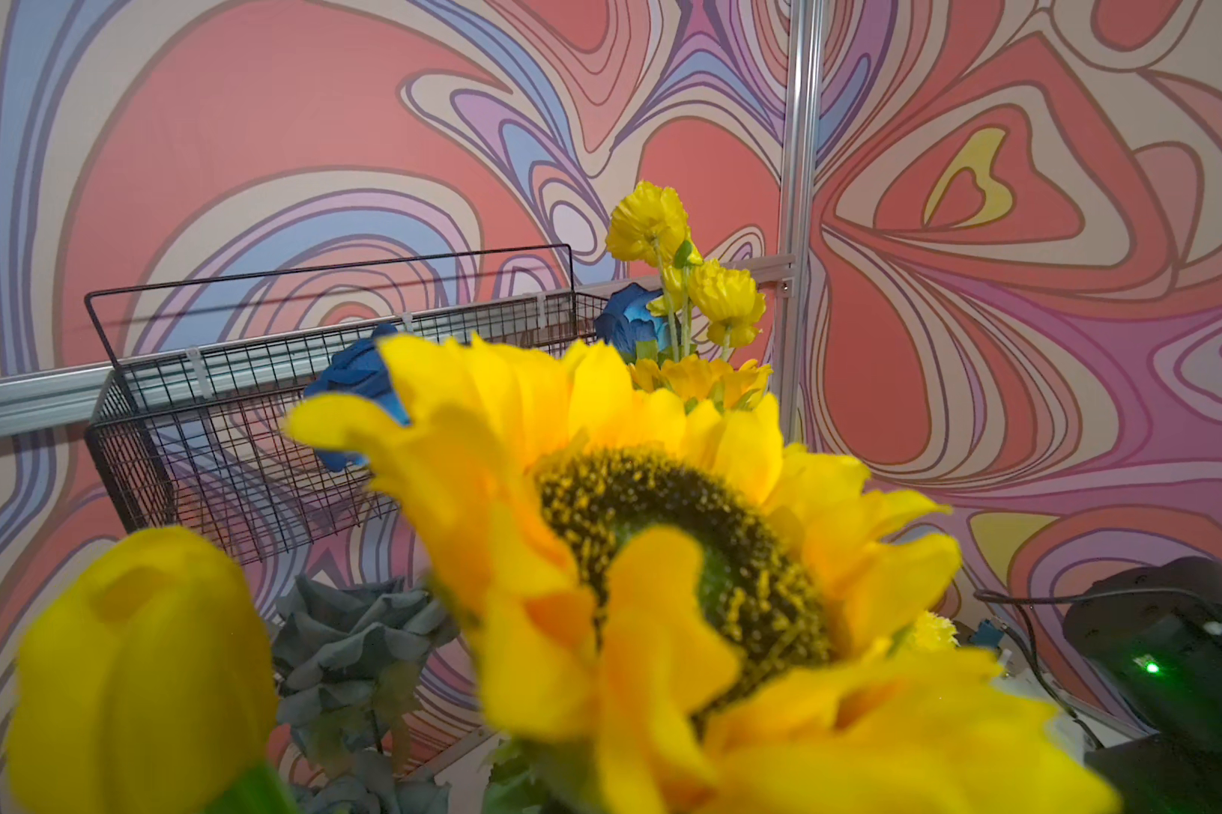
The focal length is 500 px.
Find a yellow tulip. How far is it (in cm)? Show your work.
Location: (136, 684)
Endpoints: (62, 594), (214, 800)
Size in the image = sqrt((214 - 62)^2 + (800 - 594)^2) = 256 px
Real size: about 4.1 cm
Depth = focal length * real size / size in the image = 500 * 4.1 / 256 = 8.0 cm
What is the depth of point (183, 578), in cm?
7.9
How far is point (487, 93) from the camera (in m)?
0.481
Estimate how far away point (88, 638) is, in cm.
7.2
